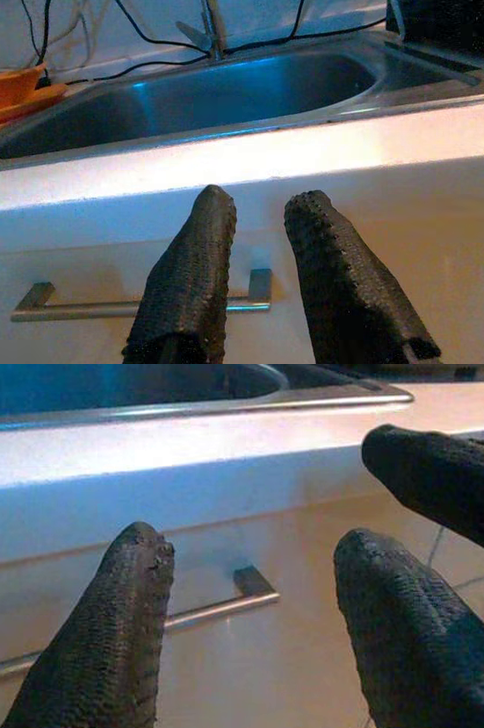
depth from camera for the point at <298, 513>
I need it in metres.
Close to 0.268 m.
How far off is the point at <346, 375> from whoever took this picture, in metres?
About 0.431 m from the camera.
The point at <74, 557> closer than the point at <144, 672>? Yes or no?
no
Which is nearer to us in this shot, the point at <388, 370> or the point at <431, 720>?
the point at <431, 720>
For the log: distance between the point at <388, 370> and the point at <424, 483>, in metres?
Straight line: 0.314 m.
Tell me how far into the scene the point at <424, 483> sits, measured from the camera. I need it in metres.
Depth: 0.179 m.
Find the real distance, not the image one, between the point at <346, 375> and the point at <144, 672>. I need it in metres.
0.416 m or so.
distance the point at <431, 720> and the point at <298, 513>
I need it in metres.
Around 0.207 m.
